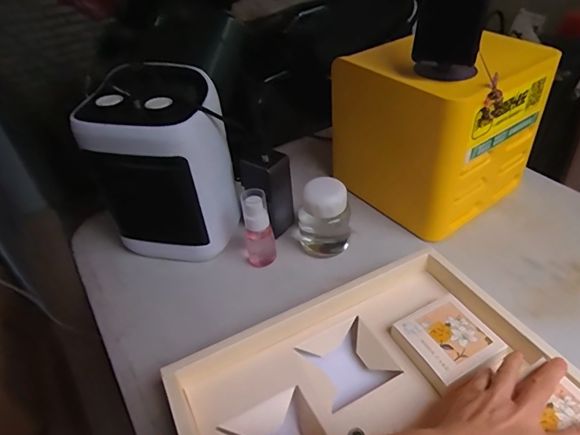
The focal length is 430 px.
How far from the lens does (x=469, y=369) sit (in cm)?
40.6

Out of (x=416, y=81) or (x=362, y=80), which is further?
(x=362, y=80)

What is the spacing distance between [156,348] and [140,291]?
104 millimetres

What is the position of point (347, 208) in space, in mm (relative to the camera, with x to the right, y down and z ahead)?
(81, -13, 590)

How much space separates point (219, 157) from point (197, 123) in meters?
0.073

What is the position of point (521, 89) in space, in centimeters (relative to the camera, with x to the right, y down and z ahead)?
(31.1, -17.3, 54.8)

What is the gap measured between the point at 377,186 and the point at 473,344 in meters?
0.310

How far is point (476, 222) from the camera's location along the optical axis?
656mm

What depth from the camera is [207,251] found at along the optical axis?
2.067 feet

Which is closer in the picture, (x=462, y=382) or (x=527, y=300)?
(x=462, y=382)

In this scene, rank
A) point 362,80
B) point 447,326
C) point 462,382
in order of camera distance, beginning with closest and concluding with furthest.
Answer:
point 462,382 < point 447,326 < point 362,80

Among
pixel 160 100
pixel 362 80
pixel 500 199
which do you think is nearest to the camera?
pixel 160 100

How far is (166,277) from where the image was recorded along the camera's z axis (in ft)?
2.038

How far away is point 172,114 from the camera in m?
0.509

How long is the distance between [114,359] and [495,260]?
0.522m

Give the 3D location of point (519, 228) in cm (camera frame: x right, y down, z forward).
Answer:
(35.8, 1.7, 63.5)

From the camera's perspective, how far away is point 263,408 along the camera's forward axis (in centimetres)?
41.9

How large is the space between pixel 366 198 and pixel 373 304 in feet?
0.697

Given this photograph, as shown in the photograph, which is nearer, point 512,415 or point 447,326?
point 512,415

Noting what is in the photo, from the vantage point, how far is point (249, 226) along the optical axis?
584 millimetres

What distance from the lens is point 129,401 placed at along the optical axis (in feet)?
1.593

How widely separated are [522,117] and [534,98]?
3.0 centimetres

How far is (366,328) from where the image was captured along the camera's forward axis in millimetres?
486
